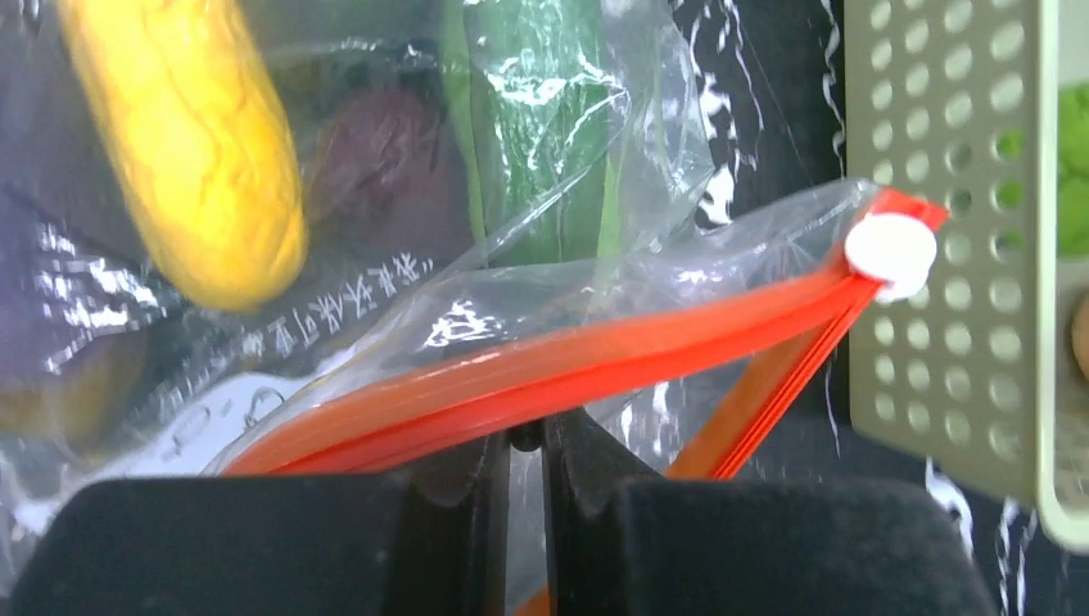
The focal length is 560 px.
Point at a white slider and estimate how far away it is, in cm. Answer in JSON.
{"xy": [890, 252], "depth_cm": 10.7}
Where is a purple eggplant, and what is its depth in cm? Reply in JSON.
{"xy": [373, 154], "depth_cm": 18.8}
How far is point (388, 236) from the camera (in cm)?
19.2
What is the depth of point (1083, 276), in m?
0.25
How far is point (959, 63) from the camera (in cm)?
17.3
